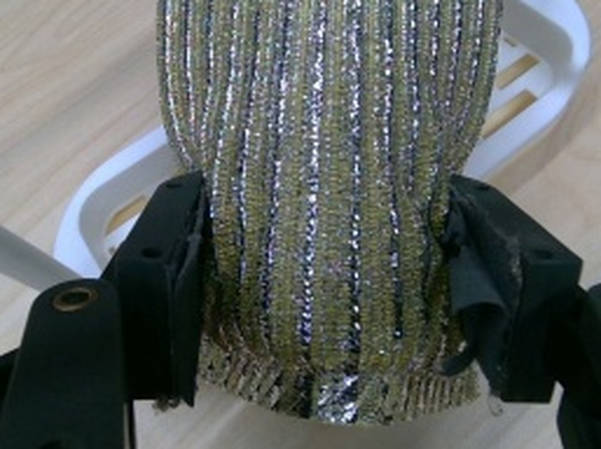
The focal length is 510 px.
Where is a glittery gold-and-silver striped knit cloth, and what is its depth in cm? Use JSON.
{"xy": [330, 5], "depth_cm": 8.3}
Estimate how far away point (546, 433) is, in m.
0.125
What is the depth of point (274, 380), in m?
0.085
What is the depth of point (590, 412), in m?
0.065
